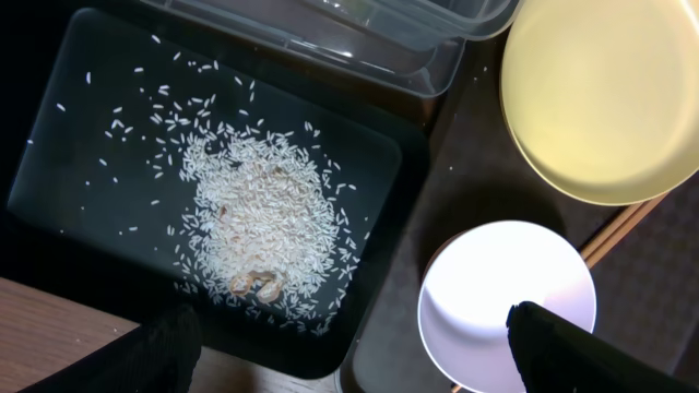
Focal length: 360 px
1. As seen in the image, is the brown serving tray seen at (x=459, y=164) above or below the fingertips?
above
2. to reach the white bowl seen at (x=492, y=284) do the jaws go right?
yes
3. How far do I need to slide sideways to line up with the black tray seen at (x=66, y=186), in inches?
left 8 inches
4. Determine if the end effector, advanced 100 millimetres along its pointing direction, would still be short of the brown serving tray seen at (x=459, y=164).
yes
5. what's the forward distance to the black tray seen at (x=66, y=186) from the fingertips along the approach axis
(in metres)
approx. 0.16 metres
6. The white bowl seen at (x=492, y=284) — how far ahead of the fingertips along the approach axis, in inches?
approx. 6 inches
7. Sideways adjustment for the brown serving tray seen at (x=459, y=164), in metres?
right 0.08 metres
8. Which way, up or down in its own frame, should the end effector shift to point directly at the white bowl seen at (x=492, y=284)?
down
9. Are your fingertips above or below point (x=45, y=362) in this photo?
above
